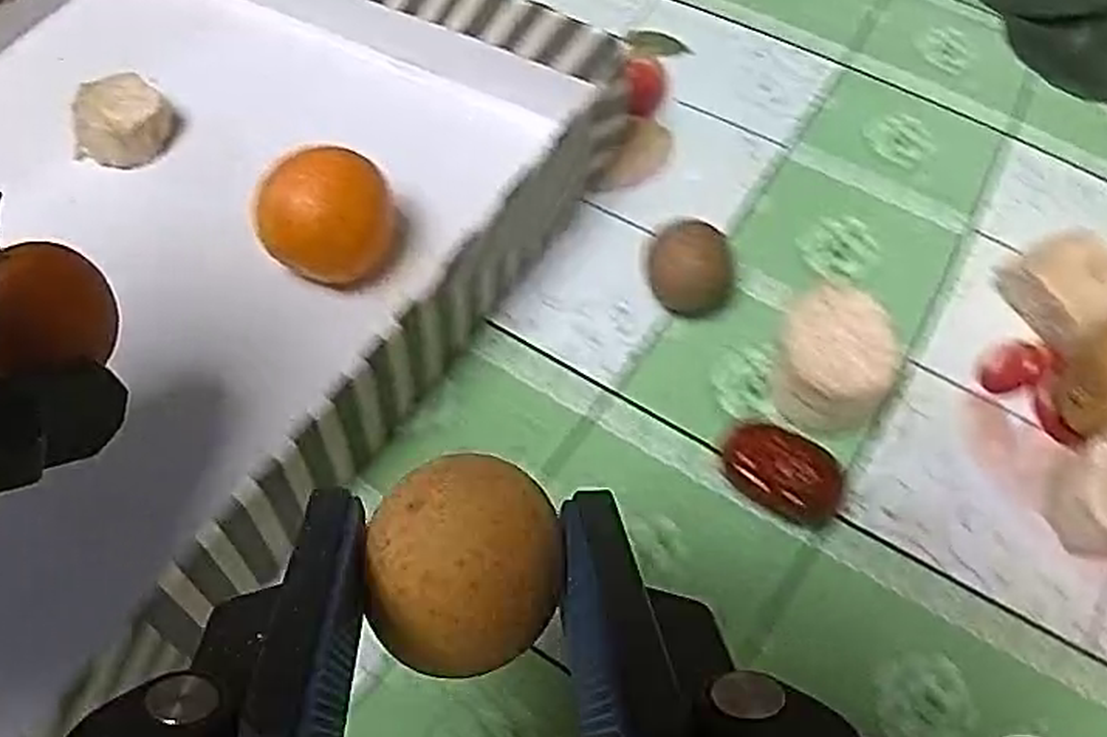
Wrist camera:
A tight bounding box around the round tan fruit at 465,567 must grow to also include the kiwi at 689,265. Which side edge has to be pushed outward, the left or right one?
[A] left [B] right
-> B
Suppose the round tan fruit at 465,567 is pushed on its left side, camera view. Does it slide toward the kiwi at 689,265?
[A] yes [B] no
-> A
If the round tan fruit at 465,567 and the red date at 779,471 were slid sideways until both sat on one line of sight from the camera, which would block the view of the other, the round tan fruit at 465,567 or the red date at 779,471?
[A] the red date [B] the round tan fruit
-> B
With fake shallow focus locked on the nearest part of the scene, which of the red date at 779,471 or the round tan fruit at 465,567 would look crisper?
[A] the red date [B] the round tan fruit
-> B
If the robot kept only the left half of the image, would the red date at 779,471 still be visible?
[A] no [B] yes
-> A
